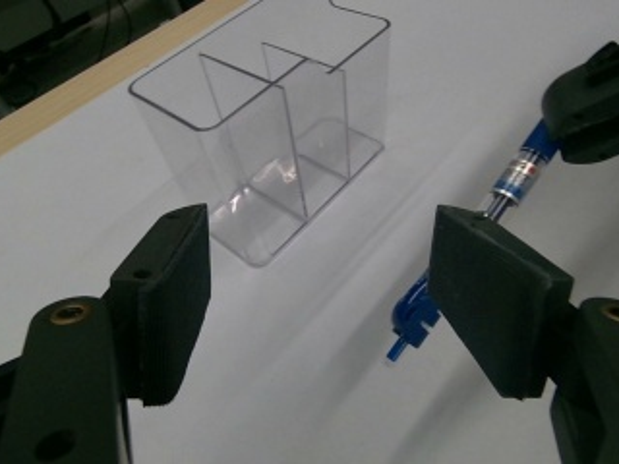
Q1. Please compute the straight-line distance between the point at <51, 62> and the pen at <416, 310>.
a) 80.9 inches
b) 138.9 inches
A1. a

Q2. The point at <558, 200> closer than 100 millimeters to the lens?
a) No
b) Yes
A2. a

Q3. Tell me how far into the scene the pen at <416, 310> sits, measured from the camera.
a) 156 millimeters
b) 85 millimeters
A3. a

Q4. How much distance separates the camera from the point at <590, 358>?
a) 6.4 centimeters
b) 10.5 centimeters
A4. a

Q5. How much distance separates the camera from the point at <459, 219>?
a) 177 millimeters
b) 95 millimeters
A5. b

